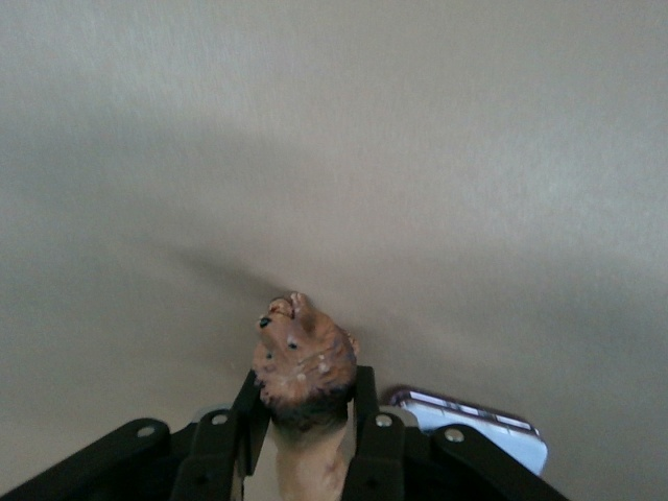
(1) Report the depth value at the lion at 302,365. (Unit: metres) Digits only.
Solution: 0.120
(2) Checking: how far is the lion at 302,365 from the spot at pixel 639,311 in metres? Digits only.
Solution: 0.159
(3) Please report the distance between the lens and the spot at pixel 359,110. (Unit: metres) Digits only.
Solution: 0.170
